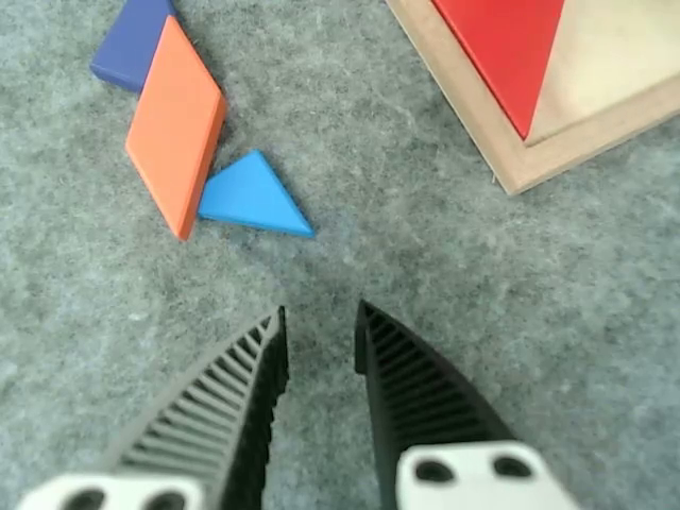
Please tell me the depth of the orange near x=175, y=121 as seen from the camera. The camera is 14.7 cm from the orange near x=175, y=121.
From the camera, how far is the surface at x=170, y=249? That's 15.7 cm.
Compute the norm of the vector from the orange near x=175, y=121 to the surface at x=435, y=427. It's about 11.6 cm.
distance from camera to the surface at x=565, y=307? Close to 14.7 cm.
Estimate, in the real 3D scene, the distance from the surface at x=401, y=26 to the surface at x=170, y=249. roughly 11.3 cm
which one is more distant the surface at x=266, y=275 or the surface at x=403, y=327 The surface at x=266, y=275 is further.
